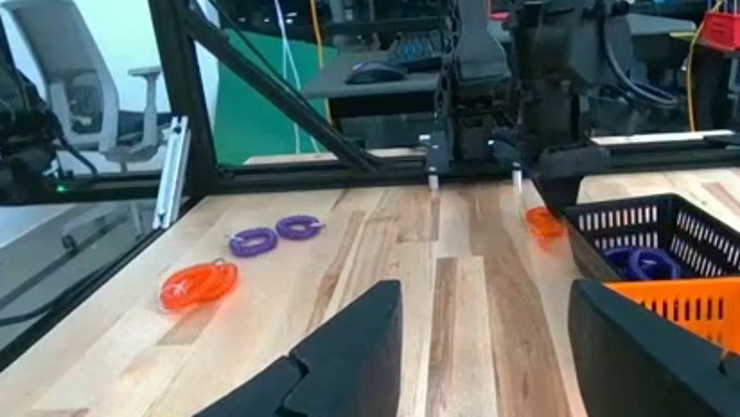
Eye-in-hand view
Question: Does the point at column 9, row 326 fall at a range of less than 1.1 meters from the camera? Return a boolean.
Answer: True

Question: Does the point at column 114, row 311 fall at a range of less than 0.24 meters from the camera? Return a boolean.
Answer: False

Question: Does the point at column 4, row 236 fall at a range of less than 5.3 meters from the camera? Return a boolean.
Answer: True

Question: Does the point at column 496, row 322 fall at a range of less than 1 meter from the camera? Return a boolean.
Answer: True

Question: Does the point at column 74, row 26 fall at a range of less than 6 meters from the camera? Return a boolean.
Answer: True

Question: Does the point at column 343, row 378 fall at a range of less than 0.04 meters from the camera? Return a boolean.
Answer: False

